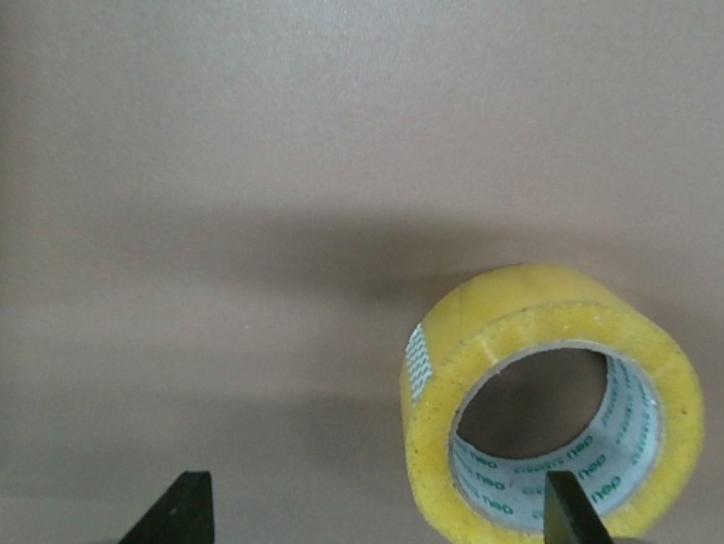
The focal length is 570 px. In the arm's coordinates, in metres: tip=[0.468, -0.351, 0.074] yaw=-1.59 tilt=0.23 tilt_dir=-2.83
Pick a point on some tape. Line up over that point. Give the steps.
Tape: at (528, 315)
Where the gripper would land: (376, 362)
Error right in the picture ≈ 0.051 m
Error up in the picture ≈ 0.036 m
Picture right, in the arm's axes = (cos(yaw), sin(yaw)) = (cos(-1.59), sin(-1.59)) = (-0.019, -1.000)
Picture up, in the arm's axes = (-sin(yaw), cos(yaw)) = (1.000, -0.019)
Move = error right · picture right + error up · picture up = 0.051 · (-0.019, -1.000) + 0.036 · (1.000, -0.019) = (0.035, -0.052) m
Target = tip + move = (0.468, -0.351) + (0.035, -0.052) = (0.503, -0.403) m
Distance to move = √(0.035² + (-0.052)²) = 0.063 m
Lined up to begin with (within 0.02 m)? 0.063 ≥ 0.02, so no
